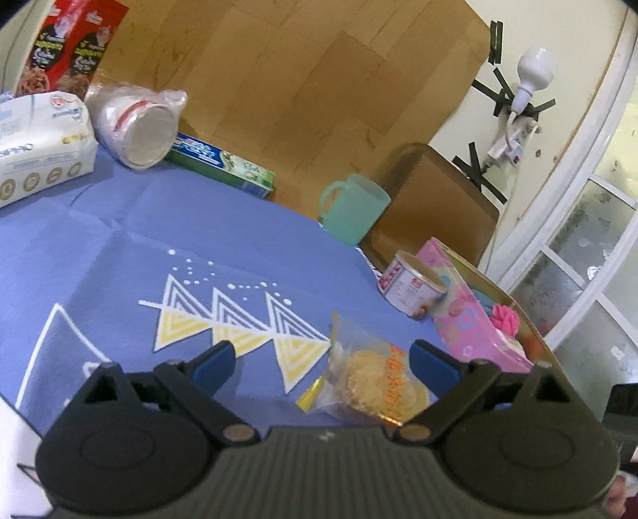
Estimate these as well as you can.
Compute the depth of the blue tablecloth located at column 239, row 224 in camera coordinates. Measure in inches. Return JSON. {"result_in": 12.1}
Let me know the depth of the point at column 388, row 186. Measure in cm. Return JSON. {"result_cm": 52.2}
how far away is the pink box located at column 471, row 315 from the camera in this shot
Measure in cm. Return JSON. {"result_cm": 32.6}
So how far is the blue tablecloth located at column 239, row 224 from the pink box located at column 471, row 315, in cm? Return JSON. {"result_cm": 29.1}
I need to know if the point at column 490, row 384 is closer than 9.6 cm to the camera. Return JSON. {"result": true}
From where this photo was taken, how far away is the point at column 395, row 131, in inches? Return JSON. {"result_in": 18.9}
